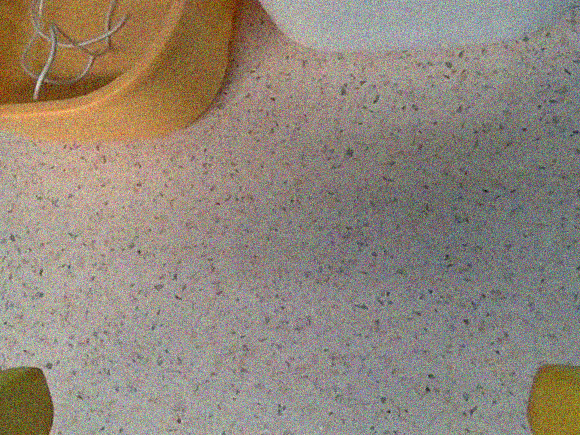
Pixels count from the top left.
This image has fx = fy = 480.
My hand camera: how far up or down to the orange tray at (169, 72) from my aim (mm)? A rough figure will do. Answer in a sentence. The gripper's vertical error to the orange tray at (169, 72), expressed in its own frame, is 38 mm up.
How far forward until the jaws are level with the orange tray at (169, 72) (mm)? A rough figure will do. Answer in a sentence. The along-axis distance from the fingertips to the orange tray at (169, 72) works out to 128 mm.
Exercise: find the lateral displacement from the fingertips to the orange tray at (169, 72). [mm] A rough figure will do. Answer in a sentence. Taken left-right from the claw, the orange tray at (169, 72) is located 47 mm left.
